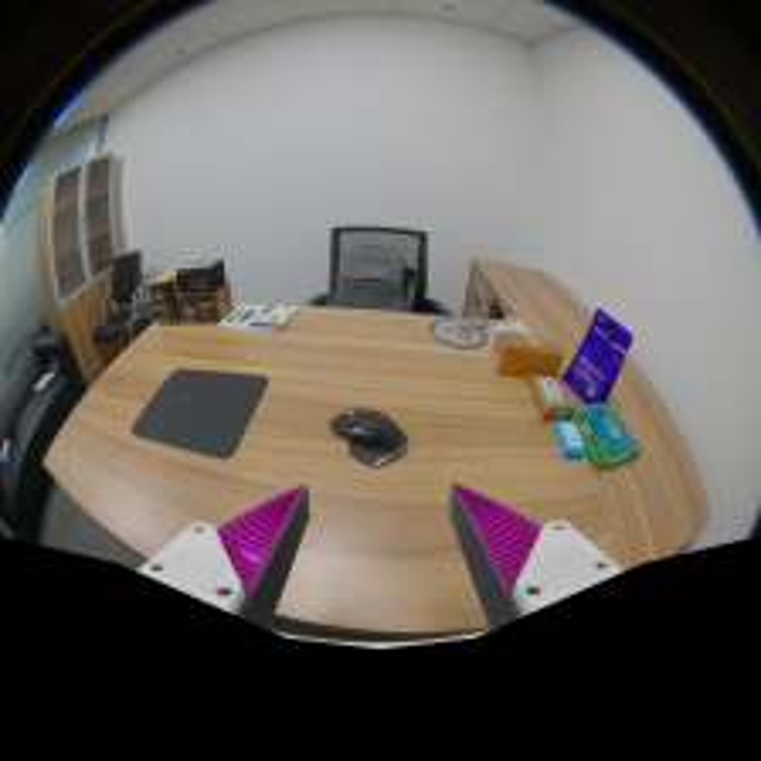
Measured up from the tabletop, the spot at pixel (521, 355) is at 59 mm.
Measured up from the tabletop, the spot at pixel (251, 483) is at 0 mm.
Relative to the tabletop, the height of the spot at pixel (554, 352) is 77 mm.
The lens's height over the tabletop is 364 mm.
